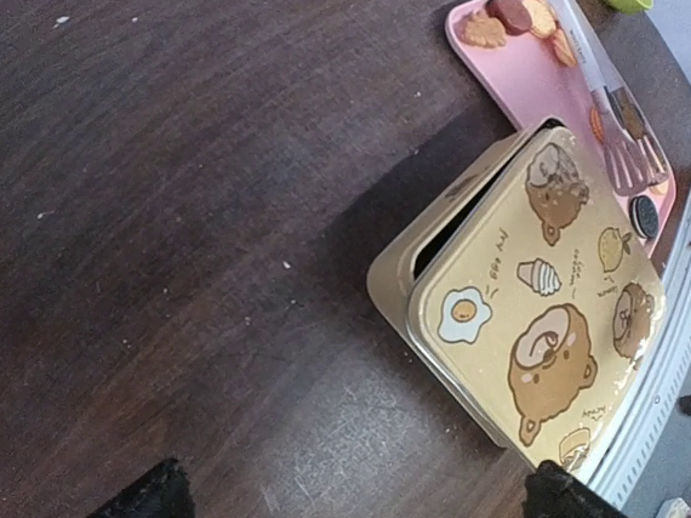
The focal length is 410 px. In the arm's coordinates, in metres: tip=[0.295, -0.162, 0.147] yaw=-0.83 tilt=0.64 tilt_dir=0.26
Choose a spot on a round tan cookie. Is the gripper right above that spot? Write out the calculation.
Round tan cookie: pixel (544, 26)
Where the gripper would land: (279, 399)
Offset right in the picture ≈ 0.239 m
Offset up in the picture ≈ 0.336 m
Picture right, in the arm's axes = (cos(yaw), sin(yaw)) = (cos(-0.83), sin(-0.83)) = (0.675, -0.738)
Picture up, in the arm's axes = (-sin(yaw), cos(yaw)) = (0.738, 0.675)
Move = offset right · picture right + offset up · picture up = 0.239 · (0.675, -0.738) + 0.336 · (0.738, 0.675) = (0.409, 0.050) m
Target = tip + move = (0.295, -0.162) + (0.409, 0.050) = (0.704, -0.112) m
Distance to move = √(0.409² + 0.050²) = 0.412 m
Lined up (within 0.02 m)? 0.412 ≥ 0.02, so no
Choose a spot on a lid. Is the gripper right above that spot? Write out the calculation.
Lid: pixel (536, 311)
Where the gripper would land: (279, 399)
Offset right in the picture ≈ 0.139 m
Offset up in the picture ≈ 0.051 m
Picture right, in the arm's axes = (cos(yaw), sin(yaw)) = (cos(-0.83), sin(-0.83)) = (0.675, -0.738)
Picture up, in the arm's axes = (-sin(yaw), cos(yaw)) = (0.738, 0.675)
Move = offset right · picture right + offset up · picture up = 0.139 · (0.675, -0.738) + 0.051 · (0.738, 0.675) = (0.131, -0.068) m
Target = tip + move = (0.295, -0.162) + (0.131, -0.068) = (0.426, -0.230) m
Distance to move = √(0.131² + (-0.068)²) = 0.148 m
Lined up (within 0.02 m)? 0.148 ≥ 0.02, so no
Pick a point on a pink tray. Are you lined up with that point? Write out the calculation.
Pink tray: pixel (523, 77)
Where the gripper would land: (279, 399)
Offset right in the picture ≈ 0.202 m
Offset up in the picture ≈ 0.262 m
Picture right, in the arm's axes = (cos(yaw), sin(yaw)) = (cos(-0.83), sin(-0.83)) = (0.675, -0.738)
Picture up, in the arm's axes = (-sin(yaw), cos(yaw)) = (0.738, 0.675)
Move = offset right · picture right + offset up · picture up = 0.202 · (0.675, -0.738) + 0.262 · (0.738, 0.675) = (0.330, 0.028) m
Target = tip + move = (0.295, -0.162) + (0.330, 0.028) = (0.625, -0.134) m
Distance to move = √(0.330² + 0.028²) = 0.331 m
Lined up (within 0.02 m)? 0.331 ≥ 0.02, so no
